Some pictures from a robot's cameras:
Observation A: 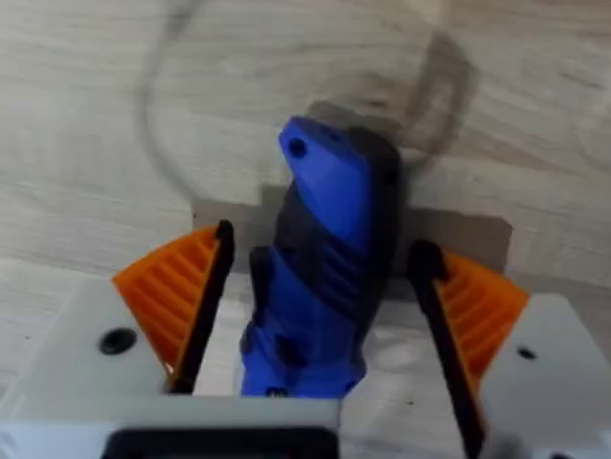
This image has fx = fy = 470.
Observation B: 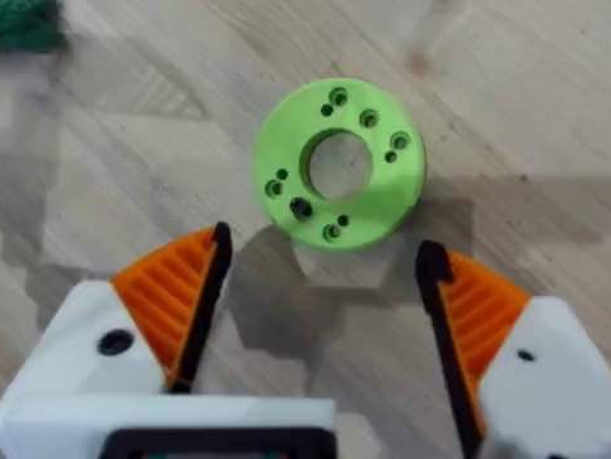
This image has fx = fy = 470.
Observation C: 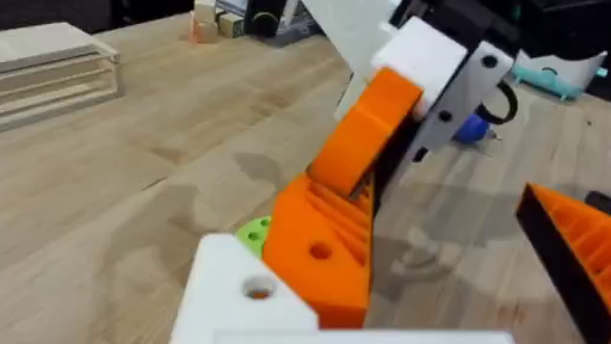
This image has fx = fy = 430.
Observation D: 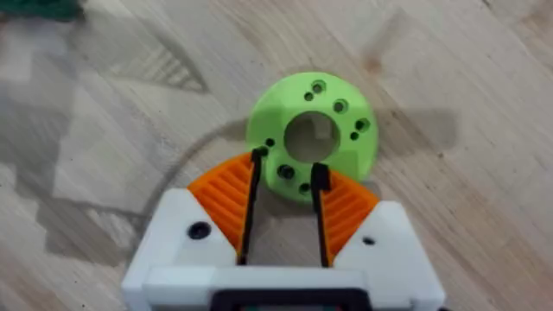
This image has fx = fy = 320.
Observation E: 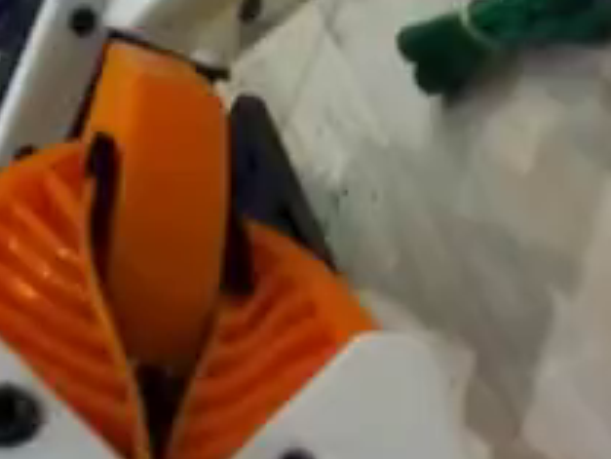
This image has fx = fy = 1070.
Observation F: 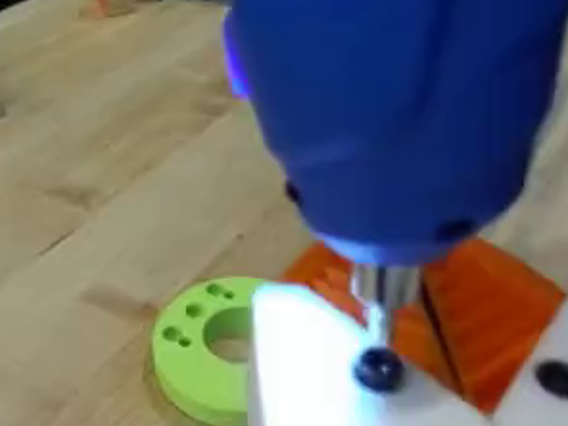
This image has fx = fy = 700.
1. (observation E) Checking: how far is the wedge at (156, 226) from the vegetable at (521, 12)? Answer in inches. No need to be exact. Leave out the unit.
9
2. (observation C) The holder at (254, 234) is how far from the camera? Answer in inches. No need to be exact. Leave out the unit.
14
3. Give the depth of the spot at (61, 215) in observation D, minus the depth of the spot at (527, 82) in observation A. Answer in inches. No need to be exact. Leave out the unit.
3
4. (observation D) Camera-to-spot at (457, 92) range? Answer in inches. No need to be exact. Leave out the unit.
9
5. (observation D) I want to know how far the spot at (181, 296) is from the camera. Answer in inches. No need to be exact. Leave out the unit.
4
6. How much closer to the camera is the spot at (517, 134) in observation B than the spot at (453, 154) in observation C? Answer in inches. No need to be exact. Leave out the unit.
13
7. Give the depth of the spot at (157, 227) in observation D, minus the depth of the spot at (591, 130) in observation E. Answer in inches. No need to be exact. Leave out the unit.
-9
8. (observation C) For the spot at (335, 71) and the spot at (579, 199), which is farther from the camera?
spot at (335, 71)
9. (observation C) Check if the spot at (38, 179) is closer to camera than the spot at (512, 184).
yep
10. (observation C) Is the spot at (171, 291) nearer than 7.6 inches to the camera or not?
nope
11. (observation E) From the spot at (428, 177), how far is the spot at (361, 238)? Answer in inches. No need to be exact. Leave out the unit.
2
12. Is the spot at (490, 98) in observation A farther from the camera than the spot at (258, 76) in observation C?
nope
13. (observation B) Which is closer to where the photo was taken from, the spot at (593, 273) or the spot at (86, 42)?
spot at (593, 273)
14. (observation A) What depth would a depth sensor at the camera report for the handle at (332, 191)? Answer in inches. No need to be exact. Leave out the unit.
6
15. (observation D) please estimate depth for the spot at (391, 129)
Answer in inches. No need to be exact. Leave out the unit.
9
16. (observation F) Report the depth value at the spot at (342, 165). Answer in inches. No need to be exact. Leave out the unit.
4
